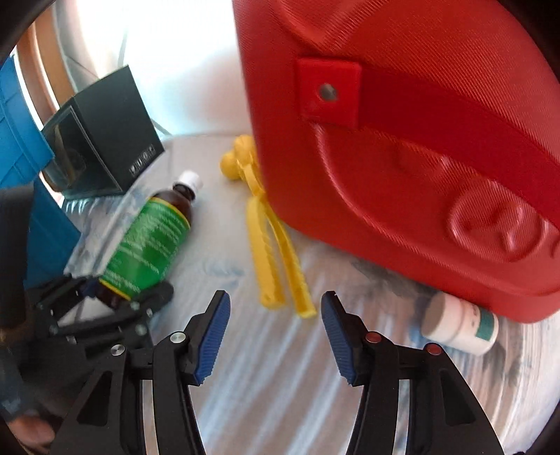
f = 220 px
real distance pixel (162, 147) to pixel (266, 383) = 38.0 cm
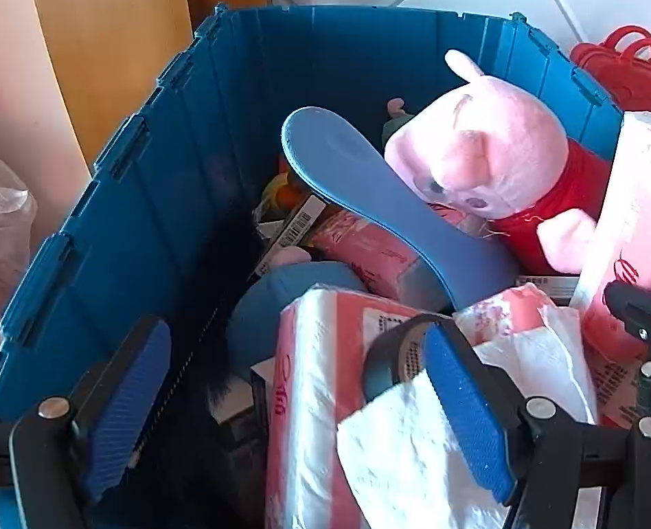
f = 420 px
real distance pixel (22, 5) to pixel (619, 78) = 116.5 cm
